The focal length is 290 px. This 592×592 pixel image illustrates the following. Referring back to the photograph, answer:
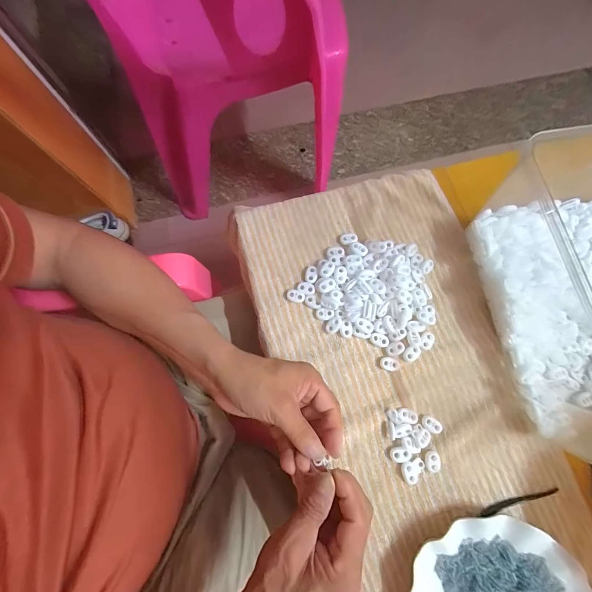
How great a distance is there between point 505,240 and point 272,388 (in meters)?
0.317

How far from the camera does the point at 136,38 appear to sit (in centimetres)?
48.2

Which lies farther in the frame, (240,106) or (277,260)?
(240,106)

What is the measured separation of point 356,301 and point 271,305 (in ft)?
0.337

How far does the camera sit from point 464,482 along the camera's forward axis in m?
0.314

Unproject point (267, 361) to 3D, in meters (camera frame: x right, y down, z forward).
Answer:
(-0.028, 0.062, 0.276)

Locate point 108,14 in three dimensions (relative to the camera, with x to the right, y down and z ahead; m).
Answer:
(-0.288, -0.432, 0.443)

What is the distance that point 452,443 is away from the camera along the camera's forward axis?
0.321 m

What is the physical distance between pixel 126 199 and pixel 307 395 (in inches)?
34.41

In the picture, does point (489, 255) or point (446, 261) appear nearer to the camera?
point (489, 255)

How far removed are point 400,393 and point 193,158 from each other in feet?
2.808

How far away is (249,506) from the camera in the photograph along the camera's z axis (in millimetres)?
368

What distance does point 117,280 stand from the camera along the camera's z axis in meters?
0.294

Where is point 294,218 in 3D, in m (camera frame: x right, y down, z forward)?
(-0.002, -0.103, 0.383)

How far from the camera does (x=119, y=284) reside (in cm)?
29.3

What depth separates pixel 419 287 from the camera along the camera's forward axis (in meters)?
0.356

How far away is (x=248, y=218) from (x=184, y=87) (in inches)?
17.13

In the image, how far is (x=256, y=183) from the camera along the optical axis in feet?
3.176

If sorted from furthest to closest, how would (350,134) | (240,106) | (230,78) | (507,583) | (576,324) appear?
(350,134) → (240,106) → (230,78) → (576,324) → (507,583)

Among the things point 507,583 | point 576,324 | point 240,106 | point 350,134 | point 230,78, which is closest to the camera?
point 507,583

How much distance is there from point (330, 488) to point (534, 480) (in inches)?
9.42

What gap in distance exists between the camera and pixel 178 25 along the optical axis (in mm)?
423

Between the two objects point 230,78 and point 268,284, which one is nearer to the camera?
point 268,284
